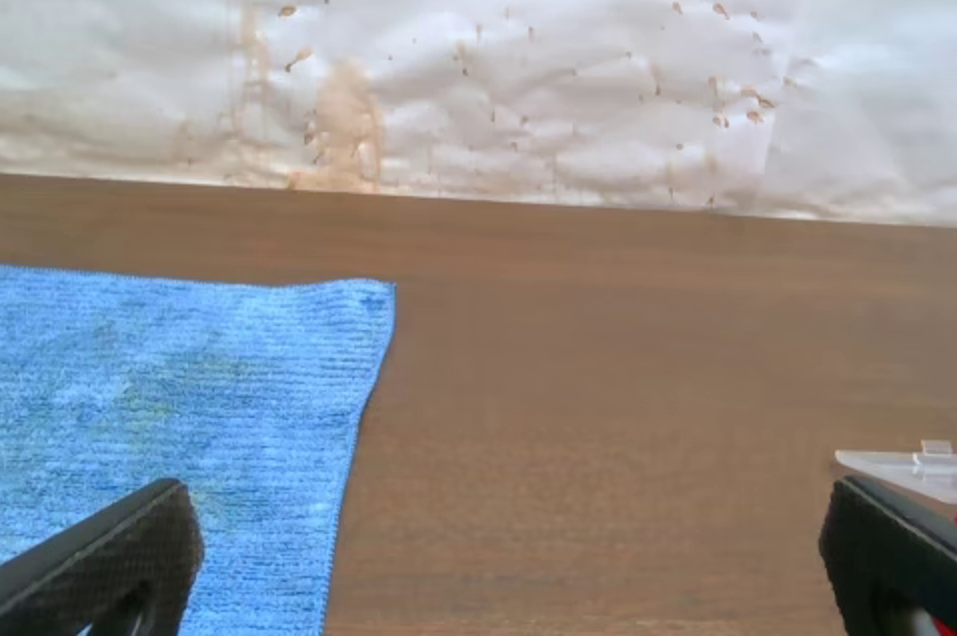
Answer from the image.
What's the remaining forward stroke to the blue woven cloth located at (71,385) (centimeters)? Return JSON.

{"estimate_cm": 20.4}

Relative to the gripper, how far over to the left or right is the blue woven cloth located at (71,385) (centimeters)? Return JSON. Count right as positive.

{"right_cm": -24.7}

